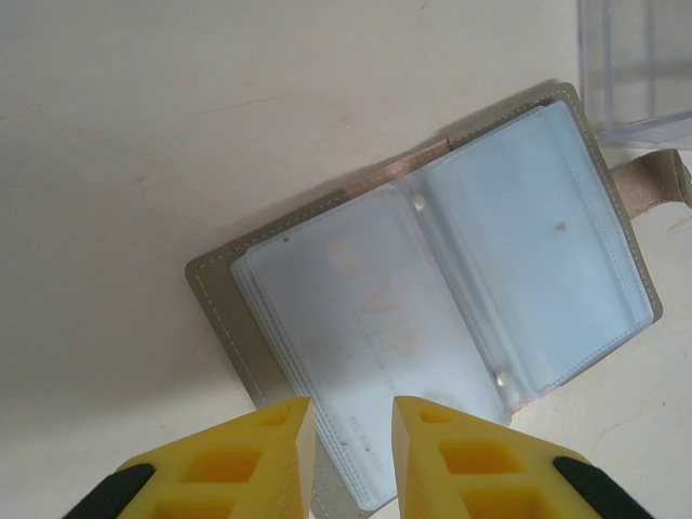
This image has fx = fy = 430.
fingertips to the card holder at <433, 292> ... 62 millimetres
